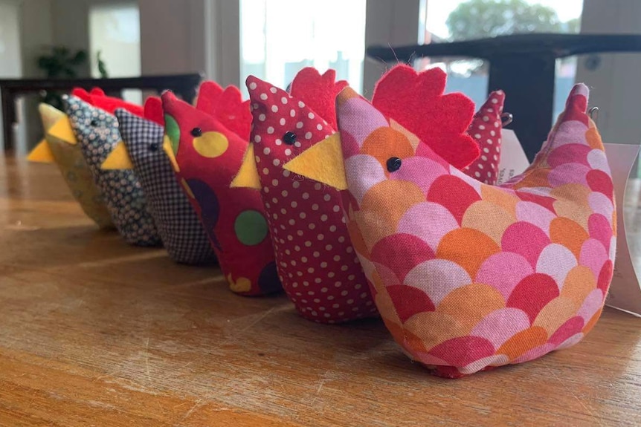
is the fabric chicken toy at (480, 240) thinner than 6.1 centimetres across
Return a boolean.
False
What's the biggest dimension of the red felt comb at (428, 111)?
4.8 centimetres.
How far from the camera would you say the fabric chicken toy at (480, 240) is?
31.6 centimetres.
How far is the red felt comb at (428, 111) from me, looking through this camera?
33.1 centimetres.
